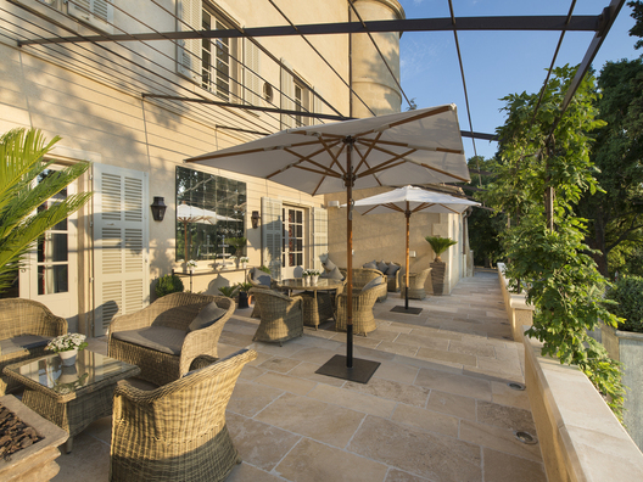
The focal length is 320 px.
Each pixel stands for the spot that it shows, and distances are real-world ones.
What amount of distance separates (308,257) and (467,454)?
7.26m

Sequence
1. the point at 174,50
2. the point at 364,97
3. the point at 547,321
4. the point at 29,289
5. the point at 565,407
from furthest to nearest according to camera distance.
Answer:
the point at 364,97, the point at 174,50, the point at 29,289, the point at 547,321, the point at 565,407

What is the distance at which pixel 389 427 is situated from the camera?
227 centimetres

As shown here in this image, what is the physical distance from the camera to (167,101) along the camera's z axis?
17.6 feet

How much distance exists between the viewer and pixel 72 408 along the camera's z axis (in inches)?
82.9

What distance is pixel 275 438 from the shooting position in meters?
2.17

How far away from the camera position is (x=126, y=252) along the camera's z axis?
15.4 ft

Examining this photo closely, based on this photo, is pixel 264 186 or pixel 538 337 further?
pixel 264 186

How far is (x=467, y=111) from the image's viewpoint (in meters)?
3.63

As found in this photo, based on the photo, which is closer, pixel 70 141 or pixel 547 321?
pixel 547 321

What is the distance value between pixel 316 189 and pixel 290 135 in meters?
2.22

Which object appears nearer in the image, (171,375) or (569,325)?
(569,325)

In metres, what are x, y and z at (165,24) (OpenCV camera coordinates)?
(-2.44, -3.39, 5.11)

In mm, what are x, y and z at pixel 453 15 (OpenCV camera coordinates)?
(869, -1481, 2082)

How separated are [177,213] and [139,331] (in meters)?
2.65

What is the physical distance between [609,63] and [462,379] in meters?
15.7

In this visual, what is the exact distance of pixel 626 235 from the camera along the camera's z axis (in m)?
15.1

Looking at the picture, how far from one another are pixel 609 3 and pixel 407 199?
3928 millimetres

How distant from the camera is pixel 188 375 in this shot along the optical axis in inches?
63.8

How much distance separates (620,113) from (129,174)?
50.3 feet

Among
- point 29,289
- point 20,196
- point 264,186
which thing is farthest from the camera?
point 264,186

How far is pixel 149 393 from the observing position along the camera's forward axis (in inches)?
61.5

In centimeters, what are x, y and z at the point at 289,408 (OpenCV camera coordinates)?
(-25, 132, 254)
